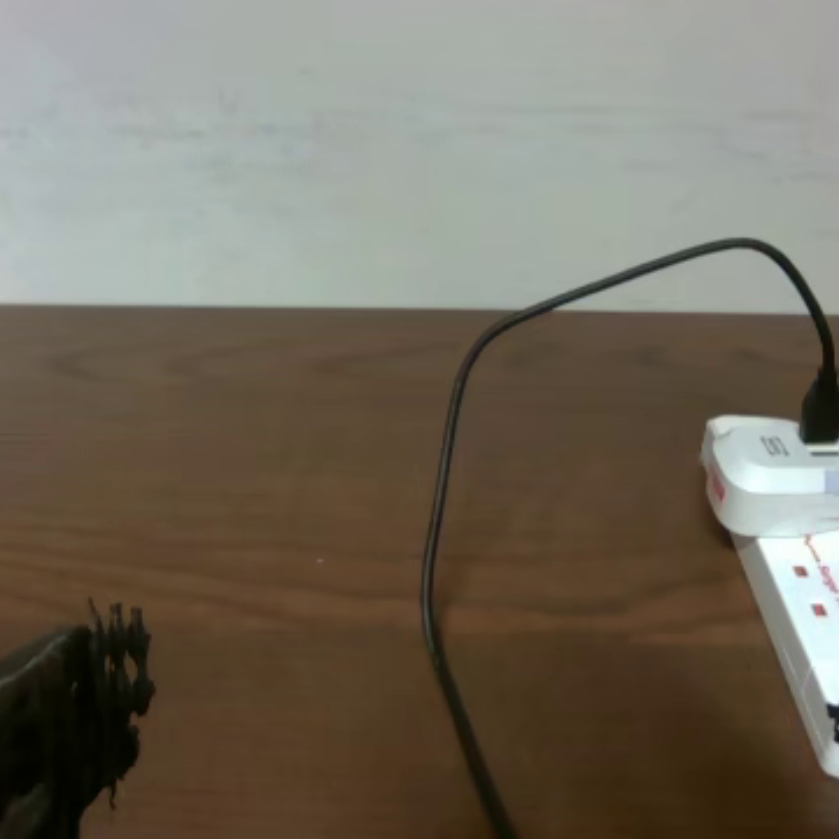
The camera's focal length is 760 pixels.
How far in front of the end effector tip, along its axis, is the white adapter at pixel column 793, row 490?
approx. 0.212 metres
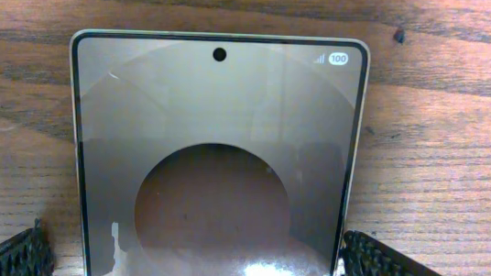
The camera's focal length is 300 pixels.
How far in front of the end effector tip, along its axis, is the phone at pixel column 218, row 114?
approx. 0.009 metres
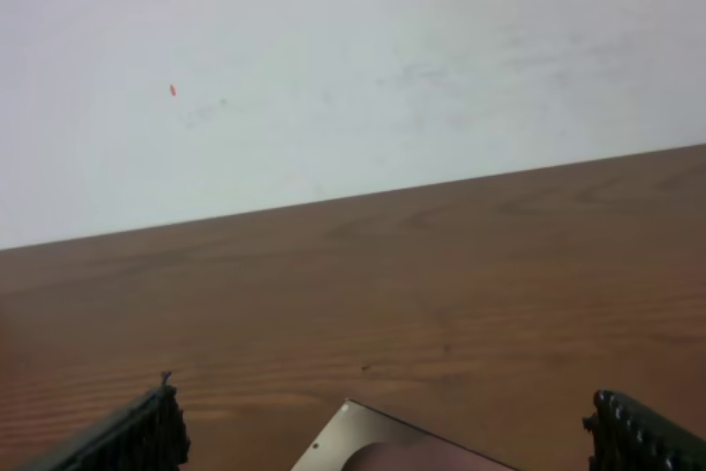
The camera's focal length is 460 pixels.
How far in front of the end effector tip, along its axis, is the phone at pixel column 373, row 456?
approx. 0.115 metres
